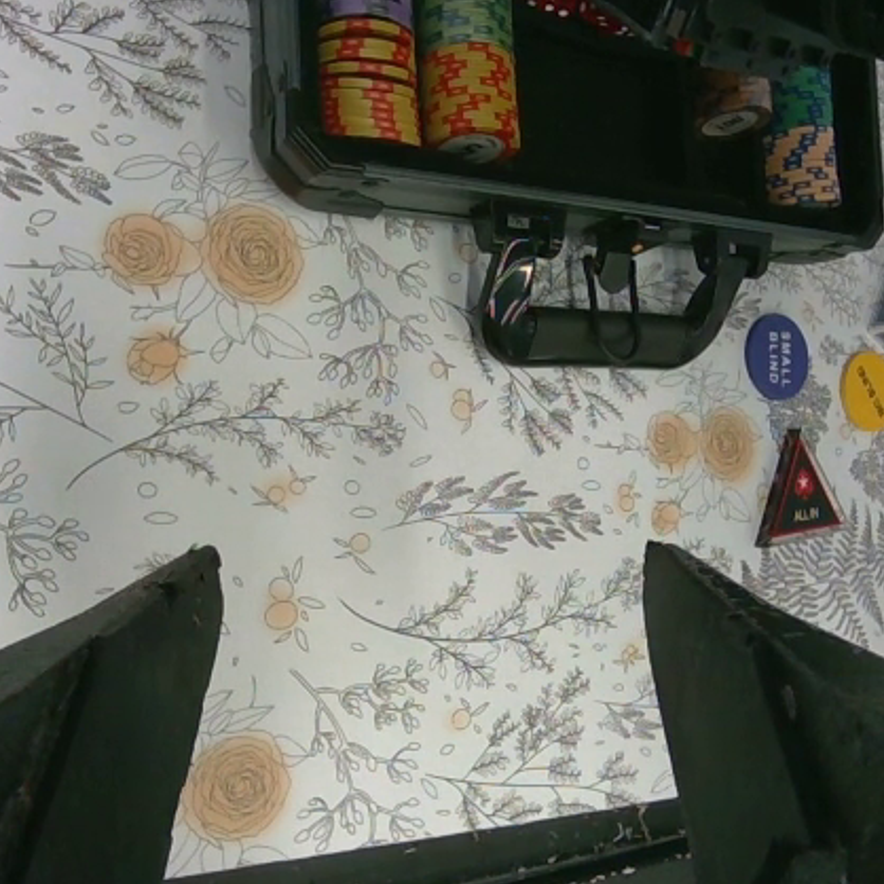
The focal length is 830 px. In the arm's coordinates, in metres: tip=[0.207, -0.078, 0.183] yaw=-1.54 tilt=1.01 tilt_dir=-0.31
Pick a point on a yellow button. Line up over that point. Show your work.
Yellow button: pixel (868, 390)
Where the gripper would land: (206, 538)
Gap right in the image ≈ 0.389 m
Gap up in the image ≈ 0.079 m
Image right, in the arm's axes = (cos(yaw), sin(yaw)) = (cos(-1.54), sin(-1.54)) = (0.031, -1.000)
Image up, in the arm's axes = (-sin(yaw), cos(yaw)) = (1.000, 0.031)
Move = gap right × image right + gap up × image up = 0.389 × (0.031, -1.000) + 0.079 × (1.000, 0.031) = (0.091, -0.387) m
Target = tip + move = (0.207, -0.078) + (0.091, -0.387) = (0.298, -0.465) m
Distance to move = √(0.091² + (-0.387)²) = 0.398 m
Lined up already (within 0.02 m)? 0.398 ≥ 0.02, so no
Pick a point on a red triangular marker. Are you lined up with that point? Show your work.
Red triangular marker: pixel (798, 493)
Where the gripper would land: (206, 538)
Gap right in the image ≈ 0.318 m
Gap up in the image ≈ 0.017 m
Image right, in the arm's axes = (cos(yaw), sin(yaw)) = (cos(-1.54), sin(-1.54)) = (0.031, -1.000)
Image up, in the arm's axes = (-sin(yaw), cos(yaw)) = (1.000, 0.031)
Move = gap right × image right + gap up × image up = 0.318 × (0.031, -1.000) + 0.017 × (1.000, 0.031) = (0.027, -0.317) m
Target = tip + move = (0.207, -0.078) + (0.027, -0.317) = (0.234, -0.395) m
Distance to move = √(0.027² + (-0.317)²) = 0.318 m
Lined up (within 0.02 m)? 0.318 ≥ 0.02, so no
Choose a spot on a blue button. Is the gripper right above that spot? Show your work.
Blue button: pixel (777, 356)
Where the gripper would land: (206, 538)
Gap right in the image ≈ 0.307 m
Gap up in the image ≈ 0.093 m
Image right, in the arm's axes = (cos(yaw), sin(yaw)) = (cos(-1.54), sin(-1.54)) = (0.031, -1.000)
Image up, in the arm's axes = (-sin(yaw), cos(yaw)) = (1.000, 0.031)
Move = gap right × image right + gap up × image up = 0.307 × (0.031, -1.000) + 0.093 × (1.000, 0.031) = (0.103, -0.304) m
Target = tip + move = (0.207, -0.078) + (0.103, -0.304) = (0.310, -0.382) m
Distance to move = √(0.103² + (-0.304)²) = 0.321 m
Lined up (within 0.02 m)? 0.321 ≥ 0.02, so no
